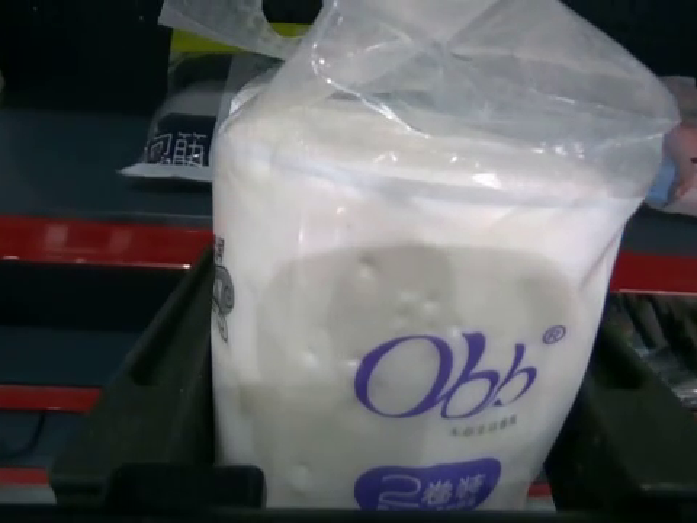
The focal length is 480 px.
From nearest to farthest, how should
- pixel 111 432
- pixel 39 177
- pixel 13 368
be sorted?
pixel 111 432 < pixel 39 177 < pixel 13 368

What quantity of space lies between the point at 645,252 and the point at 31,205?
0.541m

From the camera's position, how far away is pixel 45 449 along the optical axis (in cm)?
99.5

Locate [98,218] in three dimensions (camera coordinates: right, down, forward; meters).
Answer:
(-0.214, -0.036, 0.392)

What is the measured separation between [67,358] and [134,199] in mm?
466

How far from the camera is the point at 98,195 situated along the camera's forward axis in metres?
0.404

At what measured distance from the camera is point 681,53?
1.935ft

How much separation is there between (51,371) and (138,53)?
510mm

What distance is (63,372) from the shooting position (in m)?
0.718

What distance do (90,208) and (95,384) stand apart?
0.427 meters

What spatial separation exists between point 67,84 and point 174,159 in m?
0.203

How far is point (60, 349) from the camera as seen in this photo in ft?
2.412

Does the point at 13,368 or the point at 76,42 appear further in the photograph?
the point at 13,368

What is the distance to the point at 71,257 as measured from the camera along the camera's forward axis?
396mm

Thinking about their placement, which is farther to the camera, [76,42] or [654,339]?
[654,339]

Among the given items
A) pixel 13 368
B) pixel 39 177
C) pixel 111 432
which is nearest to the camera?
pixel 111 432

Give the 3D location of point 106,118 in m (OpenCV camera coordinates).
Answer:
(-0.240, -0.141, 0.455)

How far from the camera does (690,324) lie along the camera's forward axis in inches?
34.24

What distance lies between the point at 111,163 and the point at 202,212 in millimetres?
108

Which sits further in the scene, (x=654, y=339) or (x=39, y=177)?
(x=654, y=339)

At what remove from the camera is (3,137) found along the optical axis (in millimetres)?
429

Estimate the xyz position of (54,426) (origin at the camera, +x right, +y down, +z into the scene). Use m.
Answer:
(-0.657, 0.368, 1.018)

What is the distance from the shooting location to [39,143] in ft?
1.411
